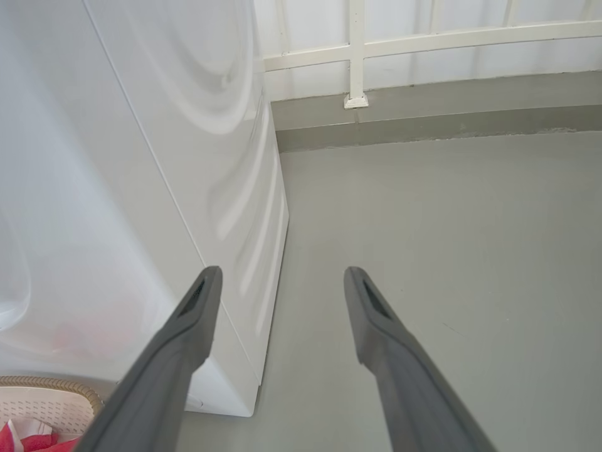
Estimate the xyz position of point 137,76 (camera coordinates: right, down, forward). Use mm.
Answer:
(-104, -95, 193)

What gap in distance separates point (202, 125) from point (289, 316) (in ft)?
1.254

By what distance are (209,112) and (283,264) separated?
1.338 ft

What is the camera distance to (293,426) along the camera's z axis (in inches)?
16.32

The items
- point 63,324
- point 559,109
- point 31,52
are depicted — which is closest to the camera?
point 31,52

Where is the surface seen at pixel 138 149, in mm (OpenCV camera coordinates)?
(-103, -48, 190)

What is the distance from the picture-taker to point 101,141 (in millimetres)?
159

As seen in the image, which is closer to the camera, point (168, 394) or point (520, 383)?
point (168, 394)

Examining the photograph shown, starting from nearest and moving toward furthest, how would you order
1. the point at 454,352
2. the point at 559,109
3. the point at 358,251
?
the point at 454,352 → the point at 358,251 → the point at 559,109

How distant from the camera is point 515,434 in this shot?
38.7cm

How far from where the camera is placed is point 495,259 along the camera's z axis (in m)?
0.623

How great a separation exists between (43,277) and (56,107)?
15.0 centimetres

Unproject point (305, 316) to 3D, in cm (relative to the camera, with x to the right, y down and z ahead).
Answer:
(0.7, 16.8, 55.7)

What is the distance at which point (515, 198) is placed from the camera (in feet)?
2.503

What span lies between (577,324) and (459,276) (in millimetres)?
184

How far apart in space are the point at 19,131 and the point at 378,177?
839 millimetres

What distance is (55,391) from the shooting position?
33.8 centimetres

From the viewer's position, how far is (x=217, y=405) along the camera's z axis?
37.6 centimetres

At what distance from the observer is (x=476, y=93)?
3.502ft

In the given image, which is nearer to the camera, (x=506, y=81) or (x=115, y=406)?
(x=115, y=406)

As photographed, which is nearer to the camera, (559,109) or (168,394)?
(168,394)

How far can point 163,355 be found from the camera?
68mm

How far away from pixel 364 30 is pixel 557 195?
0.682 meters
